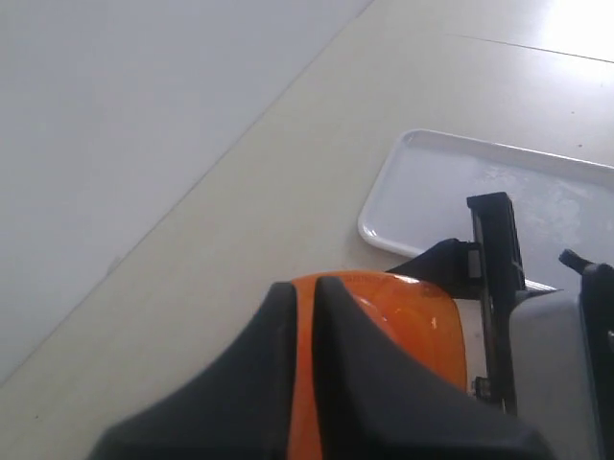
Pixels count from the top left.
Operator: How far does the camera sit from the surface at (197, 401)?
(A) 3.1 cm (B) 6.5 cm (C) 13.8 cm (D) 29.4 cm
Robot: (B)
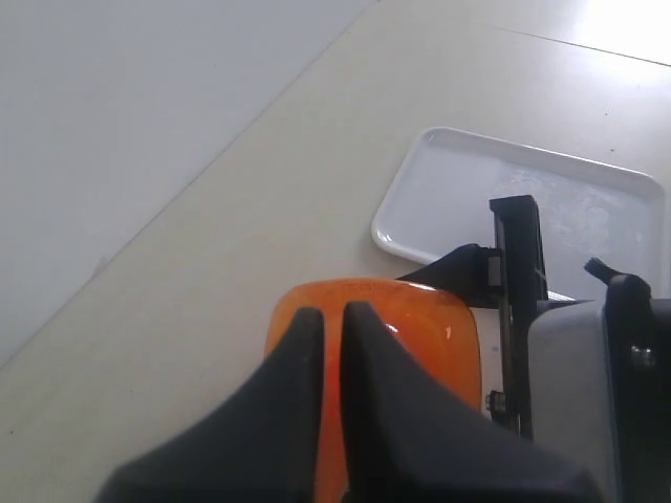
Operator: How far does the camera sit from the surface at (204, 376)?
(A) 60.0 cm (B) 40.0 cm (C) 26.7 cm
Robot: (B)
